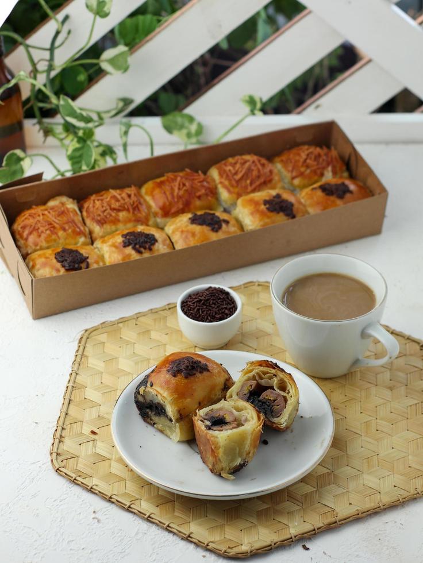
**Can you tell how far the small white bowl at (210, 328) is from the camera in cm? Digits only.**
84.2

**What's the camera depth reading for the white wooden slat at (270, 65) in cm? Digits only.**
116.7

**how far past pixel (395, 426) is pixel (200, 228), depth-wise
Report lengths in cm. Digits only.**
16.5

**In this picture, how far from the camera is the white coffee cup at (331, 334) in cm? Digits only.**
77.9

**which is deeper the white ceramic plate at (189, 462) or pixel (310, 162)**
pixel (310, 162)

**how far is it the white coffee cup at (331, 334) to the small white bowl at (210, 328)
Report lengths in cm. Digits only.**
11.2

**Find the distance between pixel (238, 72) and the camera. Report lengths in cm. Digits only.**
116.9

